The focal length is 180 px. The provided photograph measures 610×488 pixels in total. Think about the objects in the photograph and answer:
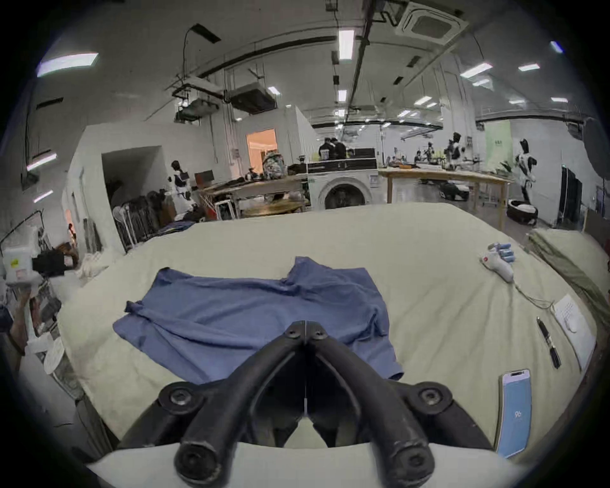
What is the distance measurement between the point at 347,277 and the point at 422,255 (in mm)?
260

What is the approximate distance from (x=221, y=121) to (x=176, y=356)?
7033mm

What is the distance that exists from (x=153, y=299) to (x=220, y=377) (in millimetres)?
357

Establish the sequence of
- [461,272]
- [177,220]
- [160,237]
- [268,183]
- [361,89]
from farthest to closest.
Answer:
1. [361,89]
2. [177,220]
3. [268,183]
4. [160,237]
5. [461,272]

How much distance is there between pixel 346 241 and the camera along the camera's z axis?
24.08 inches

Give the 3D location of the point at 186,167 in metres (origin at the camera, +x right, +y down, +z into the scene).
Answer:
(-3.670, -2.403, 4.525)

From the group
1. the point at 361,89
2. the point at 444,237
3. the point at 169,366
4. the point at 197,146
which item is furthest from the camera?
the point at 361,89

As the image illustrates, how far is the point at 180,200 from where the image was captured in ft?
11.083

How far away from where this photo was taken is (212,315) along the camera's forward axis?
343mm

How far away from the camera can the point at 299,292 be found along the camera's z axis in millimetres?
385

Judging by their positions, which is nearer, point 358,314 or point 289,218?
point 358,314

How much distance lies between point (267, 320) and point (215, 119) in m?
7.170

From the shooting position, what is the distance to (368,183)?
1388mm

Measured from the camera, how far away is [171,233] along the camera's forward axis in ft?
3.301

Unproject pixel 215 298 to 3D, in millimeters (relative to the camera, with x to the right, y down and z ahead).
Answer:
(-223, 134, 402)

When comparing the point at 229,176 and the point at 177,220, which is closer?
the point at 177,220

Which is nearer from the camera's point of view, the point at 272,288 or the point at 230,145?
the point at 272,288

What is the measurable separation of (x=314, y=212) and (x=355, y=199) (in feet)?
2.149

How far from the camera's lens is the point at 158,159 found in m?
3.680

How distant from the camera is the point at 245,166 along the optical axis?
6203mm

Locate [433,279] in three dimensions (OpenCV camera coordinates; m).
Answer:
(0.307, 0.084, 0.356)

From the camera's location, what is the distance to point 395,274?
0.404m

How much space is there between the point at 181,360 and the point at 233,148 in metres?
6.997
